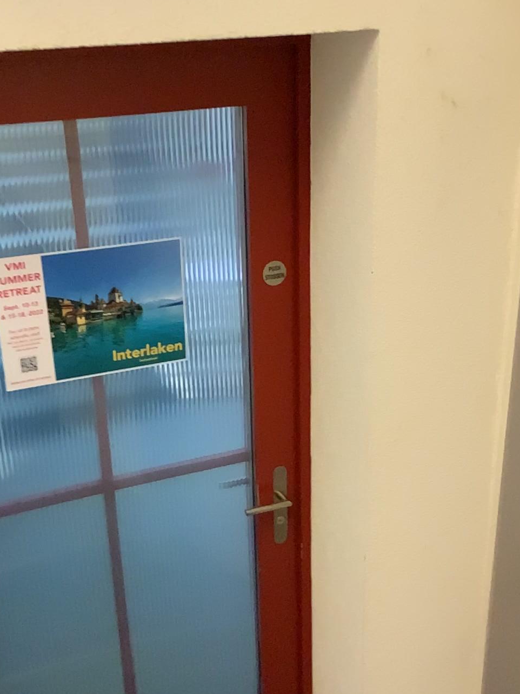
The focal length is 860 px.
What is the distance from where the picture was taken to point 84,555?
2142mm

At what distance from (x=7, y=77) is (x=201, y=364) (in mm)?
781

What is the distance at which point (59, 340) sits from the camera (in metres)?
1.90

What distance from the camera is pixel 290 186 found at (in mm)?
1965

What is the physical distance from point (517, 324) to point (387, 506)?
508 mm

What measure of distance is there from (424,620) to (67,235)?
127cm

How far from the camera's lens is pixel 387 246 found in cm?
175

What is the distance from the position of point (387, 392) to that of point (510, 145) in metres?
0.56

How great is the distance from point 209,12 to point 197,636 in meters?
1.62

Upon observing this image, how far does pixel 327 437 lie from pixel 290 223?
500 mm

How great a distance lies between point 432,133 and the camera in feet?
5.56

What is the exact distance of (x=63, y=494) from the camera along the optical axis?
2.05 meters

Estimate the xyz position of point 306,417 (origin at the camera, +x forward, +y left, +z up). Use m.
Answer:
(2.15, -0.12, -0.18)

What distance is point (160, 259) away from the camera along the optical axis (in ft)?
6.28

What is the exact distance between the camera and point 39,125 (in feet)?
5.56

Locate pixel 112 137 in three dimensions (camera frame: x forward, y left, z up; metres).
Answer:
(1.77, 0.30, 0.43)

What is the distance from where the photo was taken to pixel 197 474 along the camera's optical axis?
2.18 m

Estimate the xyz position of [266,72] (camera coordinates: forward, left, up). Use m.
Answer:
(1.84, -0.01, 0.58)
